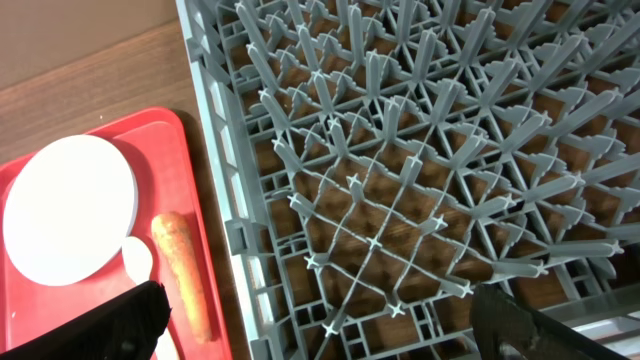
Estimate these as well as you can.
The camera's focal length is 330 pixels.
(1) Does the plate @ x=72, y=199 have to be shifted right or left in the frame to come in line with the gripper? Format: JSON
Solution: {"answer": "right"}
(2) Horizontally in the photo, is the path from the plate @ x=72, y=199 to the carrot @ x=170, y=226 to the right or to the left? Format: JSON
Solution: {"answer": "right"}
